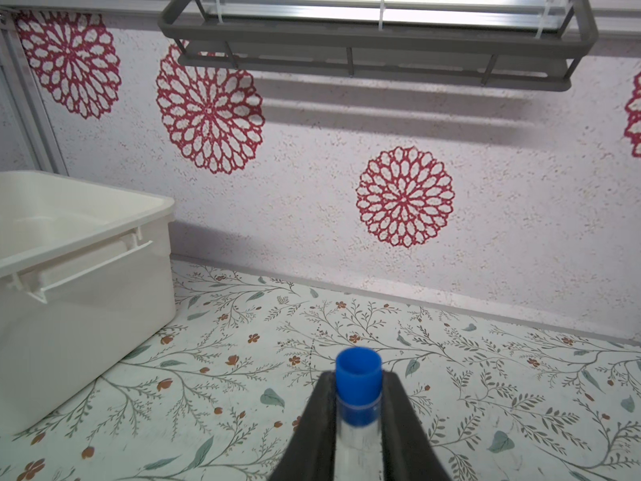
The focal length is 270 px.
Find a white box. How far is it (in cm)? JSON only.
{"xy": [75, 277], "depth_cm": 24.0}
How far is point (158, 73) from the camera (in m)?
0.472
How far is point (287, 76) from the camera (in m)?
0.433
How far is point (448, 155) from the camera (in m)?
0.431
